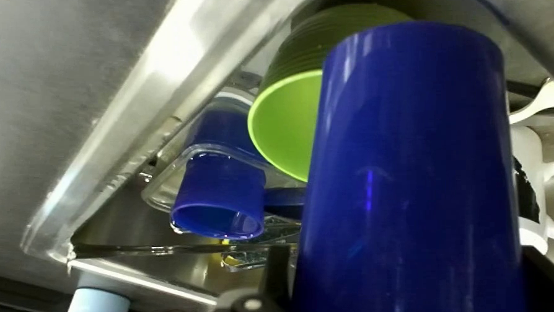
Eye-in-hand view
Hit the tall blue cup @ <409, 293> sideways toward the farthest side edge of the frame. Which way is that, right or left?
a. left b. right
a. left
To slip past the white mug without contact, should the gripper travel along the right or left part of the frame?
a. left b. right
a. left
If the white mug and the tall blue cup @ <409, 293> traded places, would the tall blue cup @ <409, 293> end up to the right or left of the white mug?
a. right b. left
a. right
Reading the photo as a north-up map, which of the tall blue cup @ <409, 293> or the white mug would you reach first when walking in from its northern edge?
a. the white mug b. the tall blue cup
a. the white mug
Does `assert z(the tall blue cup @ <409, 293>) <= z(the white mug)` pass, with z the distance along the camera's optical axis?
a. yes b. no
a. yes
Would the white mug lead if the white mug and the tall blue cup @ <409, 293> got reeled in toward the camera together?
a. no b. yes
a. no
